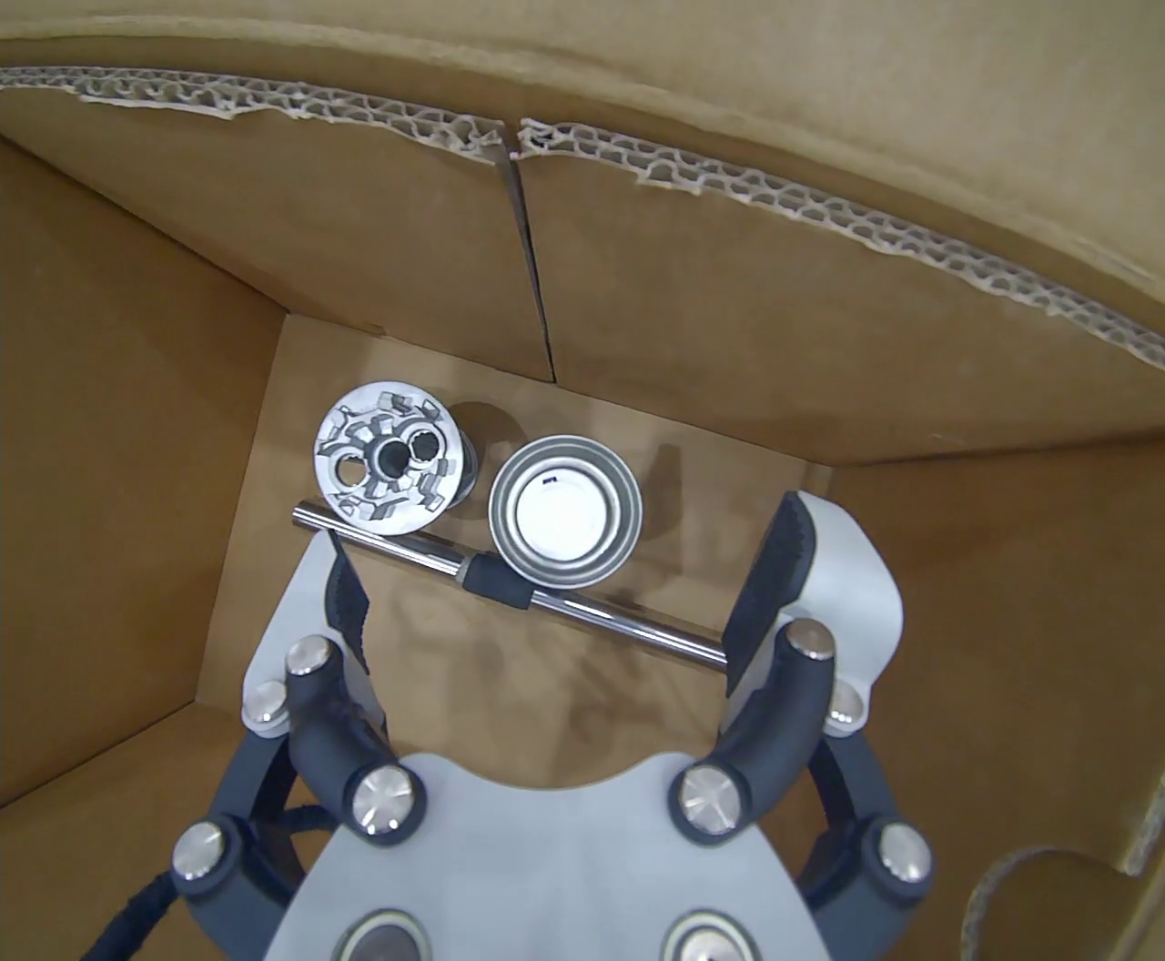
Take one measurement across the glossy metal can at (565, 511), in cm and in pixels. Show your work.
Real span: about 4.1 cm
Edge pixels: (565, 435), (565, 590)
Span in the image = 590 - 435 = 155 px
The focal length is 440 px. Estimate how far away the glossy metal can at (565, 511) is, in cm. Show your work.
Depth = focal length * real span / span in the image = 440 * 4.1 / 155 = 11.6 cm
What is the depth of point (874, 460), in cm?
17.6
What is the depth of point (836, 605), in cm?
7.9
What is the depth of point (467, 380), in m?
0.219
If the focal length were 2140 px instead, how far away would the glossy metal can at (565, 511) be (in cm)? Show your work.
Depth = focal length * real span / span in the image = 2140 * 4.1 / 155 = 56.6 cm
